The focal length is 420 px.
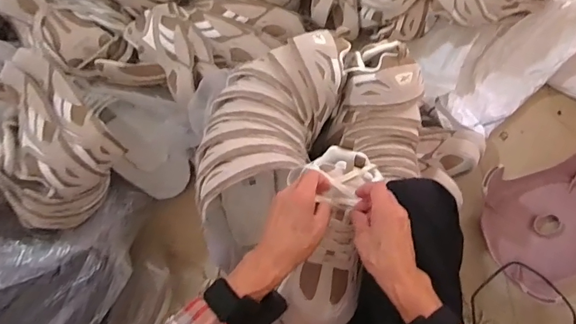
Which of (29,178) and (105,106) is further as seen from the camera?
(105,106)

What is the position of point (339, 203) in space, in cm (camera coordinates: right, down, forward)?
(6.9, 5.2, 54.0)

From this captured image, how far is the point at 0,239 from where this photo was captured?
0.917 meters

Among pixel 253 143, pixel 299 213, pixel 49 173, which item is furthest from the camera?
pixel 49 173

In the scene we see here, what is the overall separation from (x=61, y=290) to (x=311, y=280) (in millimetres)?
566

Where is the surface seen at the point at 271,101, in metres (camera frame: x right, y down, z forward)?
(-0.022, -0.097, 0.677)

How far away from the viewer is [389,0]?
2.845 ft

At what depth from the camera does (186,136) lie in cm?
91.7

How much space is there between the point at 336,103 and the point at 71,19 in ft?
1.921

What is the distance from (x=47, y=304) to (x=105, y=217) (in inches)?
6.69

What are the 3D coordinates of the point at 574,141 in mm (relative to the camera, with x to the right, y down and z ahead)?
(705, -47, 921)

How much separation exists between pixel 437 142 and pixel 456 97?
184mm

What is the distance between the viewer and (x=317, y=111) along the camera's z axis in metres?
0.682

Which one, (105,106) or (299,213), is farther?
(105,106)

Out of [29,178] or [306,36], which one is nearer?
[306,36]

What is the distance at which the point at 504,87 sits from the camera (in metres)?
0.917

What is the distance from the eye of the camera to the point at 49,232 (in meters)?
0.897

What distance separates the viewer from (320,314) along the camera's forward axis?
50.4 cm

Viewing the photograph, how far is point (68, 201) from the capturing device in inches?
32.50

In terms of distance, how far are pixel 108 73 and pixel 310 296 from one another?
652 mm

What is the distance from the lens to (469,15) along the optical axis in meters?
0.804

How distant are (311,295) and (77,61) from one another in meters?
0.703

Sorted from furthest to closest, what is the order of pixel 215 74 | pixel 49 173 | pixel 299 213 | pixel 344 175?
pixel 215 74, pixel 49 173, pixel 344 175, pixel 299 213
